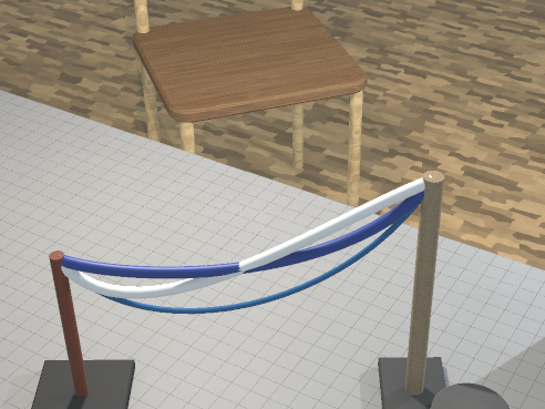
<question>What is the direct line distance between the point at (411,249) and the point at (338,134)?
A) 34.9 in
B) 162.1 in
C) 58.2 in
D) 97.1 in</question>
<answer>C)</answer>
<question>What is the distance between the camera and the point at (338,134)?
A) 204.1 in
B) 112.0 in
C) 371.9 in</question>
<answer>B)</answer>
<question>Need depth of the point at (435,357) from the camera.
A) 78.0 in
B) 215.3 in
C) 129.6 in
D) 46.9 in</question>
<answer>D)</answer>
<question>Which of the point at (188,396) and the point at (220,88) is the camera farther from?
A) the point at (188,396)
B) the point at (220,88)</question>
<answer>B)</answer>
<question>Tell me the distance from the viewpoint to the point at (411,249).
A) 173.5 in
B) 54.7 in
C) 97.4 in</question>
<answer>B)</answer>
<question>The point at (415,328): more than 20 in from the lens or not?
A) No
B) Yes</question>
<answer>B)</answer>
